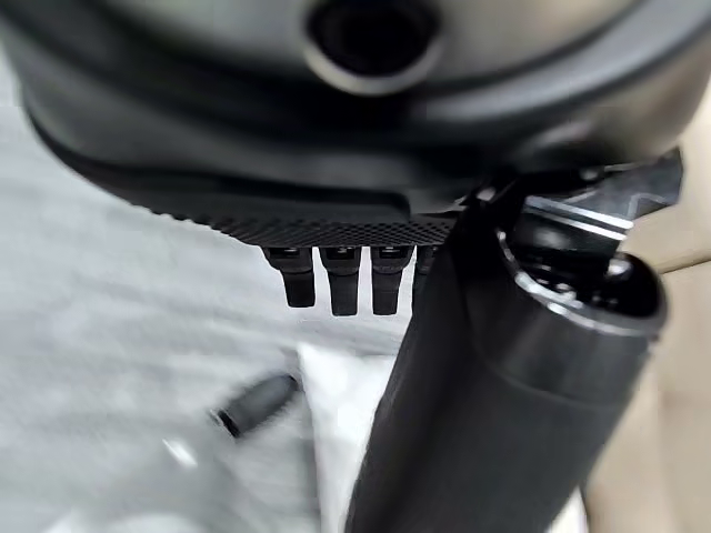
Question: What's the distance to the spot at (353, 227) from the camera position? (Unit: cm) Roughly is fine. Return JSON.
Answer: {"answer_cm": 8}

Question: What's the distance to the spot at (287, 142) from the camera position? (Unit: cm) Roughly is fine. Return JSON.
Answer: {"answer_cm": 5}

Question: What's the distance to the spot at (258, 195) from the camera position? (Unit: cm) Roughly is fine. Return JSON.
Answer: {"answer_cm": 6}

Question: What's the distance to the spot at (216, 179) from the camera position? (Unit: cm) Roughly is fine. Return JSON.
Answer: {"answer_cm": 6}

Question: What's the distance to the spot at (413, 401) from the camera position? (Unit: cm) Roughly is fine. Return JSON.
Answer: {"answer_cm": 7}

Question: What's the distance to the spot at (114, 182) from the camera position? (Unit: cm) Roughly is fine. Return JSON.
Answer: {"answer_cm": 6}

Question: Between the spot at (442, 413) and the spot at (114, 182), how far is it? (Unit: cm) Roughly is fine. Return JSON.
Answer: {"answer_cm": 7}

